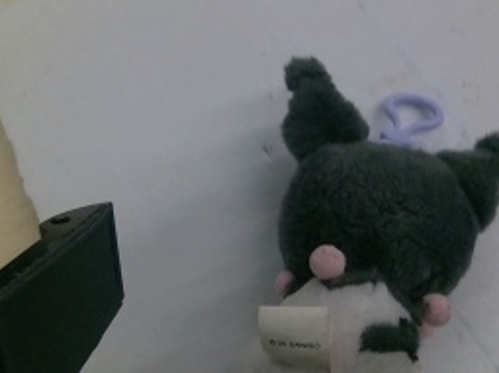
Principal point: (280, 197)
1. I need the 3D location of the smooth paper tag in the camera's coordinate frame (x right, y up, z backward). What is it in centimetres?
0.3, -3.2, -10.6
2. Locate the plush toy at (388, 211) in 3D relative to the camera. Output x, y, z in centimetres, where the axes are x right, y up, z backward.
3.2, -0.4, -12.7
